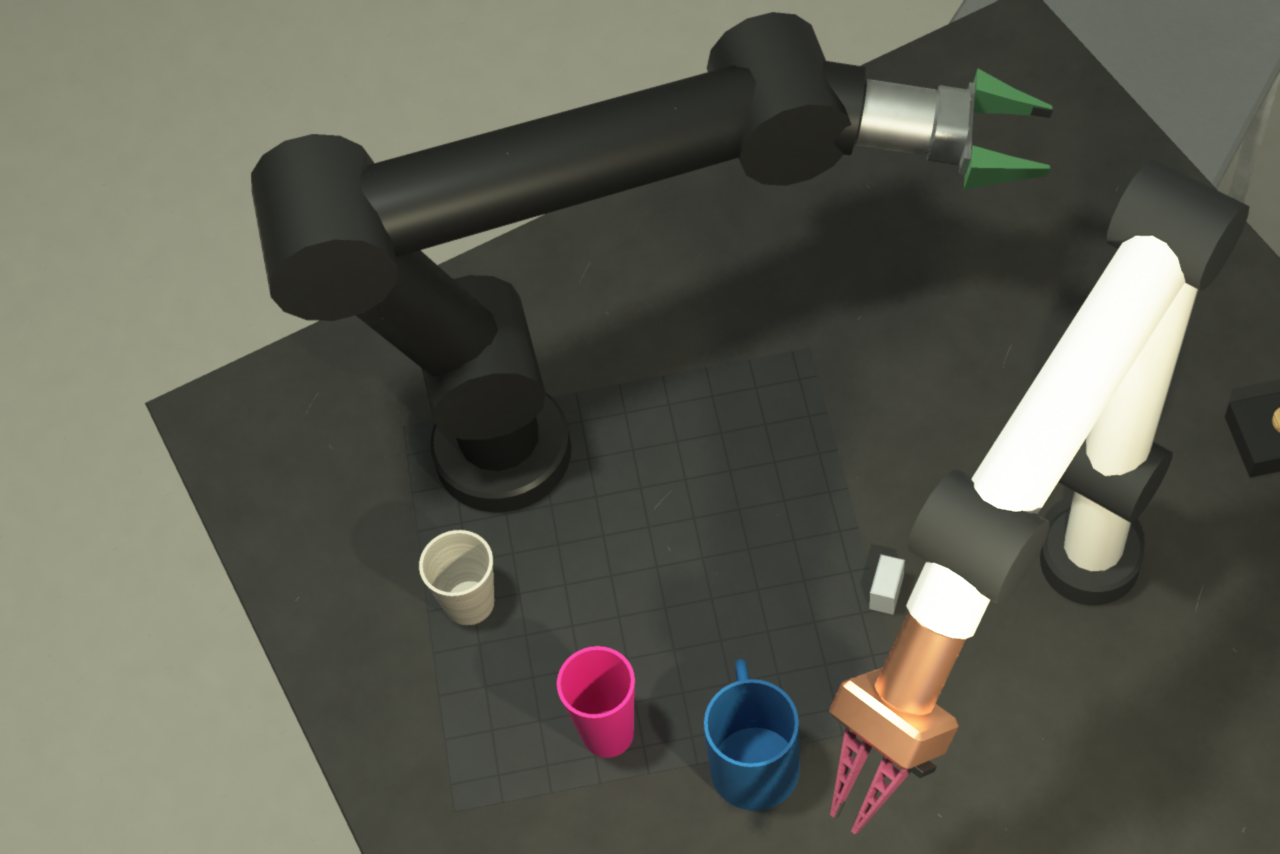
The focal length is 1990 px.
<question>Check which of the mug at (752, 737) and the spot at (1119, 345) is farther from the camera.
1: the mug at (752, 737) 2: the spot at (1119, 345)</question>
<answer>1</answer>
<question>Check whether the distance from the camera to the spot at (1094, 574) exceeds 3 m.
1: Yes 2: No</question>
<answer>2</answer>
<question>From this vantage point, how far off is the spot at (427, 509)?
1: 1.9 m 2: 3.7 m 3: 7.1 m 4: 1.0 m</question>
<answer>1</answer>
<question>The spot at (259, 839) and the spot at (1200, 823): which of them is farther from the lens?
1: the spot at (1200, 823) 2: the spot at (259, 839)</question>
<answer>2</answer>
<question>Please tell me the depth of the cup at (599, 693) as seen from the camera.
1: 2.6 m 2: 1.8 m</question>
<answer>2</answer>
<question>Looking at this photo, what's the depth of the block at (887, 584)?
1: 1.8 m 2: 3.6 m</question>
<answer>1</answer>
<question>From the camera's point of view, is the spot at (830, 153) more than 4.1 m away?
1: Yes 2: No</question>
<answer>2</answer>
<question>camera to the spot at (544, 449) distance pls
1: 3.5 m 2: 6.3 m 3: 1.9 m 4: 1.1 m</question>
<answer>3</answer>
